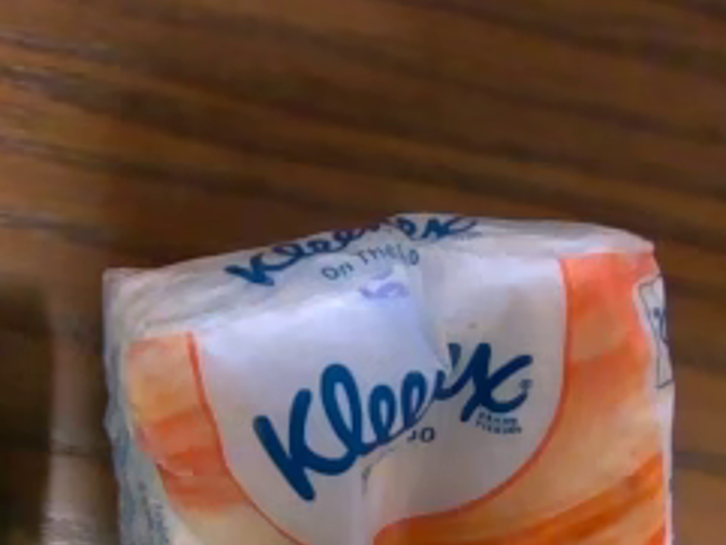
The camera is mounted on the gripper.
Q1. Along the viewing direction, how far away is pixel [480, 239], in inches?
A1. About 3.6 in

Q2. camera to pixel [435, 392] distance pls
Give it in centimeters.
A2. About 8.6 cm

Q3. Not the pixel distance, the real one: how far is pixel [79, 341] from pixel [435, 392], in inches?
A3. About 1.8 in

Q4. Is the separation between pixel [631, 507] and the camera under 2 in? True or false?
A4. False

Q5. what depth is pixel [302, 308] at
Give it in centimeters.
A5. About 8.2 cm

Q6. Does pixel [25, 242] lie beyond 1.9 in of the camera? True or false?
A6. True

